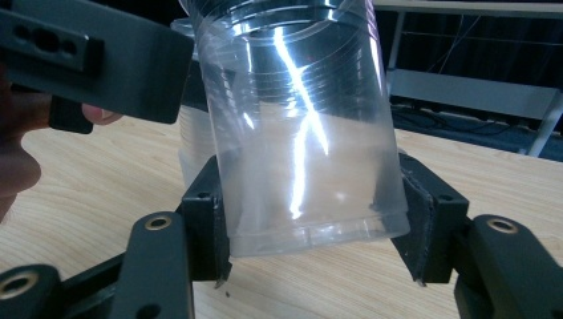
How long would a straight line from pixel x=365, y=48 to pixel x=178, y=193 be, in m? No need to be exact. They're about 0.29 metres apart.
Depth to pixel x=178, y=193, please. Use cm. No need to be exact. Depth: 33 centimetres.
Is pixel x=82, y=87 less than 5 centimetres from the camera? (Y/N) N
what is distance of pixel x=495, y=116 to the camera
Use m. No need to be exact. It's 1.83 metres away.
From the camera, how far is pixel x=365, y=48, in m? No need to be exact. Close to 0.08 metres.
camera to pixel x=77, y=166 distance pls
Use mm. About 372 millimetres.
